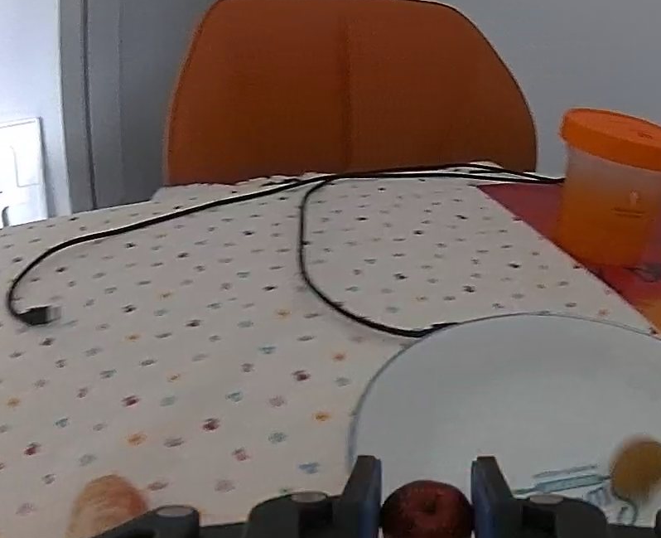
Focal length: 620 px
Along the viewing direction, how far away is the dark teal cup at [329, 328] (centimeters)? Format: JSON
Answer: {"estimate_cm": null}
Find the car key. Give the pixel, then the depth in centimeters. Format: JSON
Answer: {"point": null, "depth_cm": null}
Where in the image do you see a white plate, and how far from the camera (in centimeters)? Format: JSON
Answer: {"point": [520, 385], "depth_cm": 28.7}
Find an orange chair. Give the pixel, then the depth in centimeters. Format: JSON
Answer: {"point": [346, 87], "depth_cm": 77.6}
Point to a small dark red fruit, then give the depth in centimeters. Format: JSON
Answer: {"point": [427, 525], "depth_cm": 11.9}
